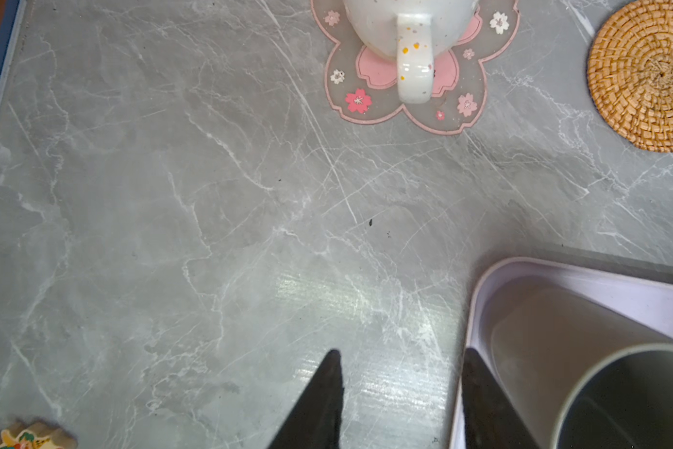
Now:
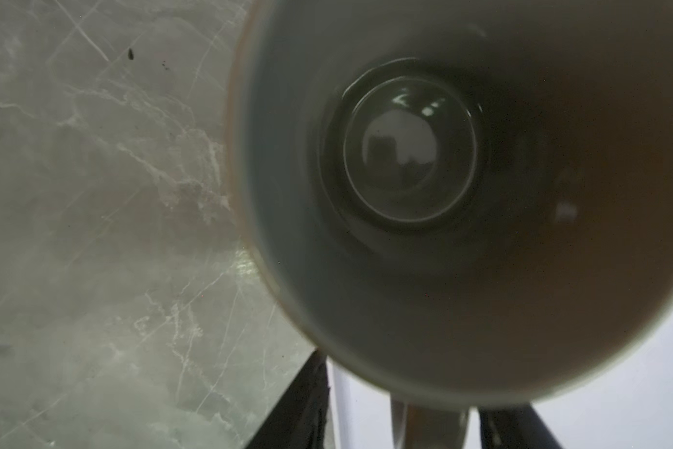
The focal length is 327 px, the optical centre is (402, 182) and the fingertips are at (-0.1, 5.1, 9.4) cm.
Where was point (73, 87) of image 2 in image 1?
[330, 233]
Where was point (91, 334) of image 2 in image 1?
[288, 395]
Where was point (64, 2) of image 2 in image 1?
[343, 183]
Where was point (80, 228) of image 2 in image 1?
[306, 322]
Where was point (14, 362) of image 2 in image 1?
[237, 398]
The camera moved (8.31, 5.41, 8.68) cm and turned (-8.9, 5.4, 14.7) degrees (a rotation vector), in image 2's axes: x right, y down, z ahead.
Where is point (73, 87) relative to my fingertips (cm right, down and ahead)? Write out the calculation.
In image 1: (330, 233)
Lens distortion: small
Corrected for the turn = (330, 233) rotated by (8.9, -5.4, -14.7) degrees = (308, 204)
Parallax in x = 308 - 73 = 235 px
Pixels from centre = 308 - 402 = -94 px
Depth = (focal length · move right - pixels from centre · move ahead) / parallax = (327 · 8.31 - (-94) · 8.68) / 235 = (2717.37 - (-815.92)) / 235 = 3533.29 / 235 = 15.0 cm
Right of the camera ≈ -15.1 cm
Down from the camera ≈ -4.1 cm
From the fingertips = (right, down, depth) - fingertips = (-15.1, -4.1, 15.0) - (-0.1, 5.1, 9.4) = (-15.0, -9.2, 5.6) cm
Would the fingertips close on that exact spot? no
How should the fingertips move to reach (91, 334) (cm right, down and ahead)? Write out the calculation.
In image 1: (288, 395)
Lens distortion: small
Corrected for the turn = (288, 395) rotated by (8.9, -5.4, -14.7) degrees = (313, 358)
Parallax in x = 313 - 91 = 222 px
Pixels from centre = 313 - 402 = -89 px
Depth = (focal length · move right - pixels from centre · move ahead) / parallax = (327 · 8.31 - (-89) · 8.68) / 222 = (2717.37 - (-772.52)) / 222 = 3489.89 / 222 = 15.7 cm
Right of the camera ≈ -15.0 cm
Down from the camera ≈ 6.8 cm
From the fingertips = (right, down, depth) - fingertips = (-15.0, 6.8, 15.7) - (-0.1, 5.1, 9.4) = (-14.9, 1.7, 6.3) cm
Would the fingertips close on that exact spot? no
